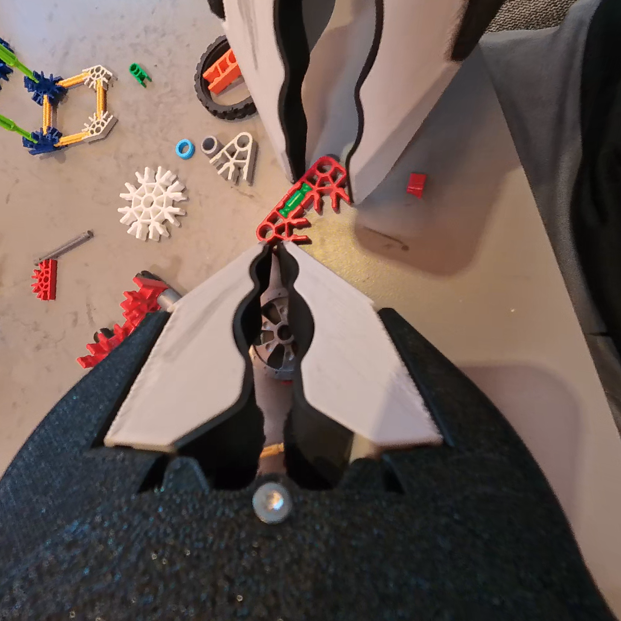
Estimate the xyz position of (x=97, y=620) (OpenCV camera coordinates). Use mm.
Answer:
(-25, 36, 42)

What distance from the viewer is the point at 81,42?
0.183 meters

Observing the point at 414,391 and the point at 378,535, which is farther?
the point at 414,391

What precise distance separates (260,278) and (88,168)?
14.4cm

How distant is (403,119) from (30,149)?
0.212 metres

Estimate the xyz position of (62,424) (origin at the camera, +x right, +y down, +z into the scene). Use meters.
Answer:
(-0.048, 0.022, 0.064)

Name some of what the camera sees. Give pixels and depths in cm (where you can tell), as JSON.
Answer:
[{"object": "white snowflake connector", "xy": [153, 203], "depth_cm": 17.0}, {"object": "grey connector", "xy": [236, 156], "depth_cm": 15.5}, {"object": "blue ring", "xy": [184, 148]}, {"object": "grey spoked hub", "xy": [276, 334], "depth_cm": 14.7}, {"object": "black tyre", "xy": [221, 107], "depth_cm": 15.6}, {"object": "short green rod", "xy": [294, 203], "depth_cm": 14.9}]

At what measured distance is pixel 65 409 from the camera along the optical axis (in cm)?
6.7

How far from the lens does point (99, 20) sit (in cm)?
18.1

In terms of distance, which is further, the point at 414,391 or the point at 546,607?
the point at 414,391

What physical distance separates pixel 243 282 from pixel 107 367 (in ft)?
0.145

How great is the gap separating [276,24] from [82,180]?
0.490 ft

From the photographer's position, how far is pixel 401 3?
0.257ft

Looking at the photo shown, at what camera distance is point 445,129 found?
0.465 ft

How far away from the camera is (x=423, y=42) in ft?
0.271

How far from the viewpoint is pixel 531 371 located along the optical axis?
0.441ft

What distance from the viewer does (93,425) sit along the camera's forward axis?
6.5cm
